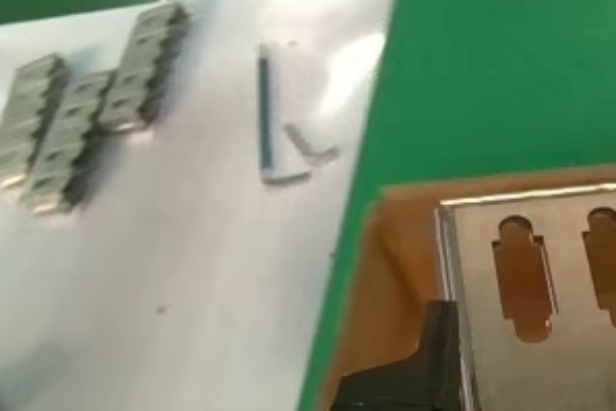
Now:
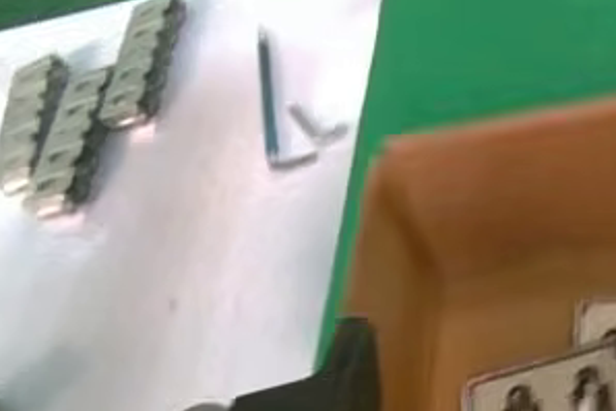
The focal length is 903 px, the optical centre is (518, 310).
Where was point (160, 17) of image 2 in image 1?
[163, 26]
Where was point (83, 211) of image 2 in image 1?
[78, 211]
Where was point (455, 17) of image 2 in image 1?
[452, 64]
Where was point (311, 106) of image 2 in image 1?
[306, 126]
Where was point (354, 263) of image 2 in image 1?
[348, 298]
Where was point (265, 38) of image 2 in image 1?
[265, 55]
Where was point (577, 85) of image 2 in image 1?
[561, 139]
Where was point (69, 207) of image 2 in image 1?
[64, 206]
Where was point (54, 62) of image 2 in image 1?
[56, 62]
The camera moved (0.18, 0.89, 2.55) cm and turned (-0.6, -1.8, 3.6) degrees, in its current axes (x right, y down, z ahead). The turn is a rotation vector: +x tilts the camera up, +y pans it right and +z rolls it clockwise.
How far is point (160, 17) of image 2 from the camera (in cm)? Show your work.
In image 1: (163, 26)
Lens distortion: small
With the camera's turn undone = (163, 26) rotated by (0.6, 1.8, -3.6) degrees = (177, 41)
Shift in y = 41 - 17 = 24 px
Pixels from centre = 41 - 310 = -269 px
Depth = (focal length * move down - pixels from centre * move ahead) / shift = (903 * 0.89 - (-269) * 2.55) / 24 = (803.67 - (-685.95)) / 24 = 1489.62 / 24 = 62.1 cm
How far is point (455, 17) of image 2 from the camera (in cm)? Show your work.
In image 1: (452, 64)
Lens distortion: small
With the camera's turn undone = (452, 64) rotated by (0.6, 1.8, -3.6) degrees = (465, 58)
Shift in y = 58 - 17 = 41 px
Pixels from centre = 58 - 310 = -252 px
Depth = (focal length * move down - pixels from centre * move ahead) / shift = (903 * 0.89 - (-252) * 2.55) / 41 = (803.67 - (-642.6)) / 41 = 1446.27 / 41 = 35.3 cm
